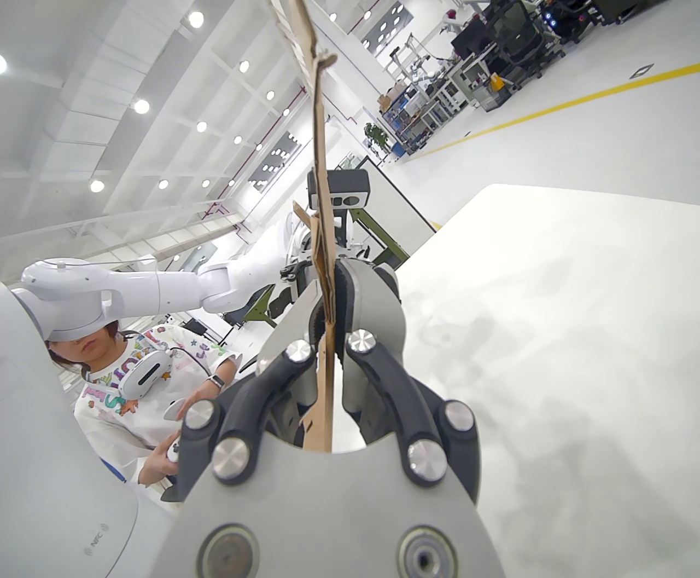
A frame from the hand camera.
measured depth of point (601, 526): 0.13 m
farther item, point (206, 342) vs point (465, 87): point (465, 87)
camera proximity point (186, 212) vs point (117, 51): point (117, 51)
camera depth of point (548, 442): 0.19 m
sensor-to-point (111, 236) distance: 4.33 m
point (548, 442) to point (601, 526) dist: 0.06 m
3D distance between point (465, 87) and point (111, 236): 5.69 m
